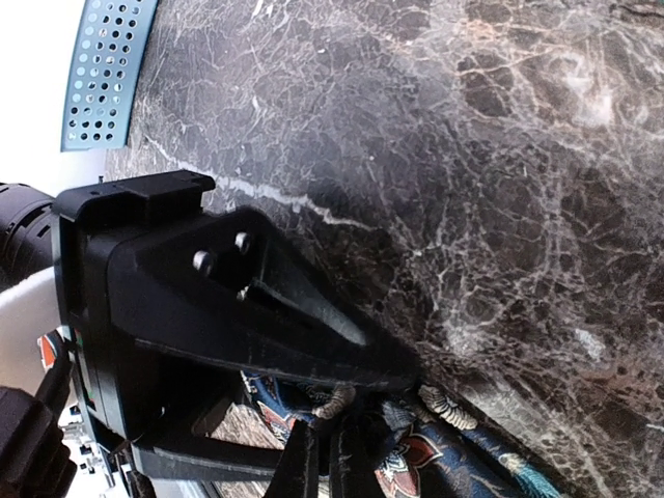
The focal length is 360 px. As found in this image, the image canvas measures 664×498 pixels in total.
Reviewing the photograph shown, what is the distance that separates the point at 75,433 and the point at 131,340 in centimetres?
307.5

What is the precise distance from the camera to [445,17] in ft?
0.268

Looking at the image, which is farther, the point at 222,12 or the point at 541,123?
the point at 222,12

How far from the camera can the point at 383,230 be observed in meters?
0.105

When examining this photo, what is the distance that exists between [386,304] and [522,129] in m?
0.063

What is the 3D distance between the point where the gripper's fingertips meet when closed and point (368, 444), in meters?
0.014

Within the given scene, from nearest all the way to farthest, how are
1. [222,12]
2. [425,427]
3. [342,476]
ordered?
[342,476], [425,427], [222,12]

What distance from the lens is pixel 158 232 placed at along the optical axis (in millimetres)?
92

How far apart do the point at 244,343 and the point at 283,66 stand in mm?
116

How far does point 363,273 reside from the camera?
0.112 m

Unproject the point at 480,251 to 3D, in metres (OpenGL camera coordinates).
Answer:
(0.039, 0.000, -0.082)

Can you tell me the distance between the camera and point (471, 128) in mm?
81

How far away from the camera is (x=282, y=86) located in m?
0.138

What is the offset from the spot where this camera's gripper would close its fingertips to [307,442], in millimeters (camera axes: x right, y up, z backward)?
(-4, 5, 16)

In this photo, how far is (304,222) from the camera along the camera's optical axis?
0.431 feet

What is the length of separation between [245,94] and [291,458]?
155mm

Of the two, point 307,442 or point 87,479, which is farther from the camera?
point 87,479

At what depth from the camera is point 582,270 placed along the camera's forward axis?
6.3cm

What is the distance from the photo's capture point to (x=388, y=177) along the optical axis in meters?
0.102

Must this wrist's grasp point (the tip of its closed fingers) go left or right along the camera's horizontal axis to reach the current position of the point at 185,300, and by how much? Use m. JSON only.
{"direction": "left", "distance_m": 0.030}

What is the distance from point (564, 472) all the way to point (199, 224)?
125 mm

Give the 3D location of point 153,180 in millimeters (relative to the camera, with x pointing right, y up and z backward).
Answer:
(-57, 24, -109)

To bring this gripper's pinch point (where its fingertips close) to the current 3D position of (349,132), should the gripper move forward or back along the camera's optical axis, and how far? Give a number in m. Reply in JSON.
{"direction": "forward", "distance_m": 0.019}

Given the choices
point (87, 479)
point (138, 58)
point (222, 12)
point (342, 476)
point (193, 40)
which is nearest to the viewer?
point (342, 476)

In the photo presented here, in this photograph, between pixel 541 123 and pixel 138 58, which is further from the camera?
pixel 138 58

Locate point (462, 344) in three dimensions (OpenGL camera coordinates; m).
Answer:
(0.037, -0.025, -0.087)

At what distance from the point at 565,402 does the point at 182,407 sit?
116 mm
